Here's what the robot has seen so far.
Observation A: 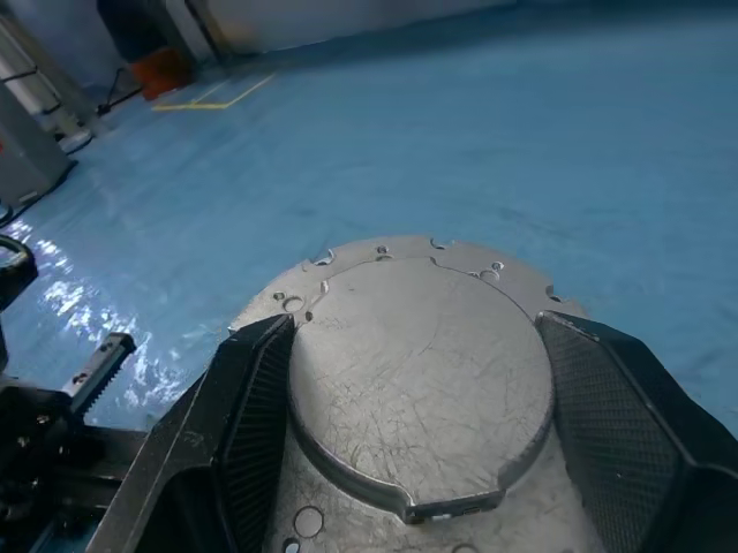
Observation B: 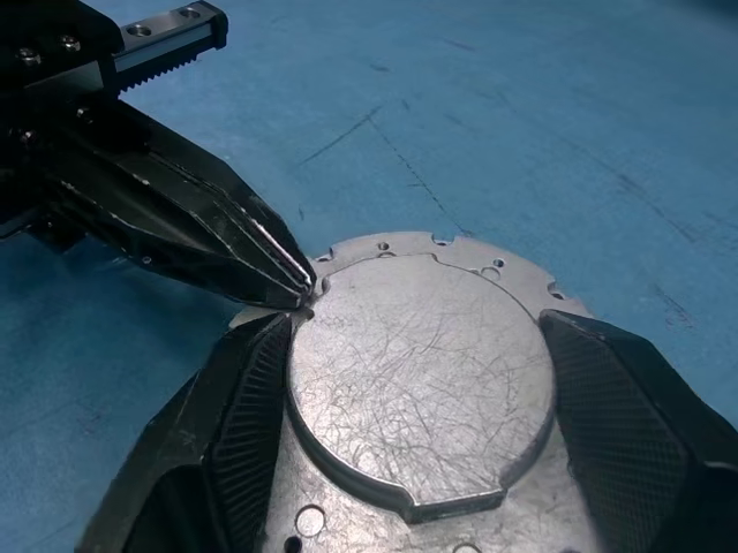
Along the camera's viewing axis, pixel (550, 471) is 8 cm out.
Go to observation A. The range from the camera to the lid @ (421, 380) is 9 cm.
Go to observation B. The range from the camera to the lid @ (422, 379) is 9 cm.
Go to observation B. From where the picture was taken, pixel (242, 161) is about 21 cm away.
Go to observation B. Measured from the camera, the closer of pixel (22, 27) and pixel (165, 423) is pixel (165, 423).
